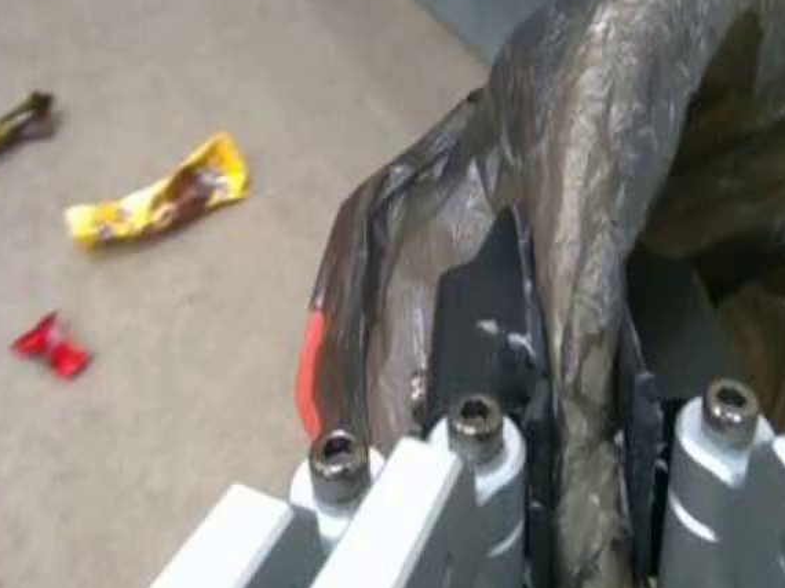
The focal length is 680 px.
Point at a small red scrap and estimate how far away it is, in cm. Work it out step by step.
Pixel: (53, 342)
Edges: (31, 329), (74, 378)
Size in the image = sqrt((74 - 31)^2 + (378 - 329)^2) = 65 px
Physical size: about 6.3 cm
Distance from the camera = focal length * physical size / size in the image = 680 * 6.3 / 65 = 65.9 cm
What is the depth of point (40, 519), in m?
0.578
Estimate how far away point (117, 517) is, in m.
0.584
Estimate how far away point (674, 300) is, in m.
0.119
